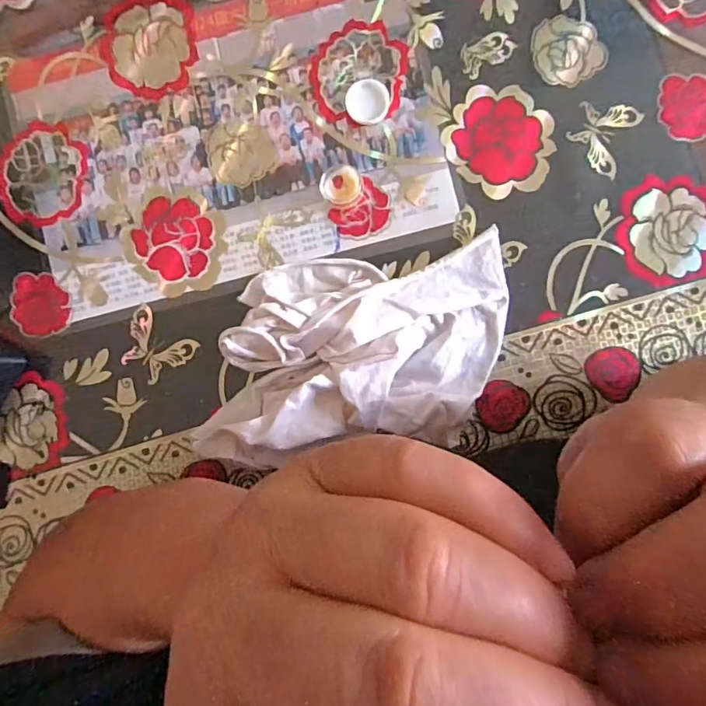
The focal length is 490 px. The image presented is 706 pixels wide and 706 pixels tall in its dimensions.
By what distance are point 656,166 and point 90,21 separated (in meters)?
0.427

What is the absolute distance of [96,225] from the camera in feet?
1.197

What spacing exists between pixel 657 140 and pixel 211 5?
33.9 centimetres

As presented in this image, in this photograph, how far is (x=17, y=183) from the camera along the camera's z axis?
1.206 ft

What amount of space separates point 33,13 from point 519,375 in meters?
0.449

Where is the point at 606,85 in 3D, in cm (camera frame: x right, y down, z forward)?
(18.1, -19.0, 35.0)

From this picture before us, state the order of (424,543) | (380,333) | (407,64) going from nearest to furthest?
(424,543) < (380,333) < (407,64)

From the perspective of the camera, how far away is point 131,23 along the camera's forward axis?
365mm

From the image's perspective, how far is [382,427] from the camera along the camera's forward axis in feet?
1.110

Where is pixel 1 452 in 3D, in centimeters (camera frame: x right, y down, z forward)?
(-25.6, 7.2, 35.9)

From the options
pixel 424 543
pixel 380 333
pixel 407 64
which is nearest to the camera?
pixel 424 543

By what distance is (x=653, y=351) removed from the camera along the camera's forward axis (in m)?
0.346

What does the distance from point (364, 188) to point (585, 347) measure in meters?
0.193

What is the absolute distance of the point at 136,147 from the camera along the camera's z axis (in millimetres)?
366

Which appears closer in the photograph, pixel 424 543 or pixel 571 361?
pixel 424 543

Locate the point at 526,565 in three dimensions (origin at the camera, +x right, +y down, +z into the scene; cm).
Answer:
(3.1, 3.8, 8.8)

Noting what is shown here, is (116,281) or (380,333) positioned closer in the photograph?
(380,333)

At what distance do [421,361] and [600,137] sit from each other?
0.205 metres

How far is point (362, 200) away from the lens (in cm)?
35.5

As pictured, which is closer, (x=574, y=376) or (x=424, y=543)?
(x=424, y=543)

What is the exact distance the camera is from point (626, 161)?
1.141 ft

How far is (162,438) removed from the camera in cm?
36.0

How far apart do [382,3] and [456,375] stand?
0.906ft
